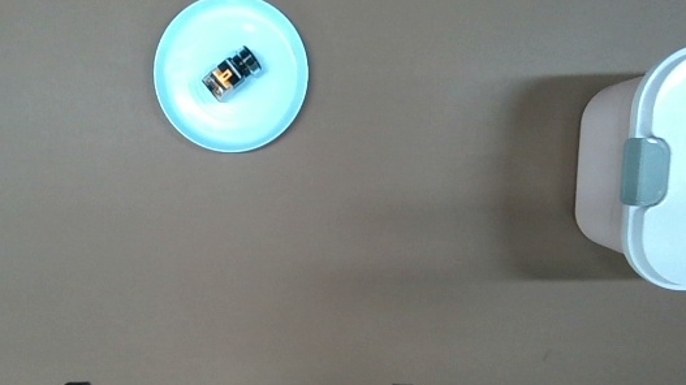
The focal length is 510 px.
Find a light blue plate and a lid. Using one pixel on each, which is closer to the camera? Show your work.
Light blue plate: pixel (221, 24), depth ≈ 61.0 cm
Lid: pixel (655, 147), depth ≈ 47.1 cm
Comparison: 47.1 < 61.0
Closer to the camera: lid
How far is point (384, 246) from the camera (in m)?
0.650
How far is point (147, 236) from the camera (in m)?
0.653
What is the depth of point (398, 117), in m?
0.627
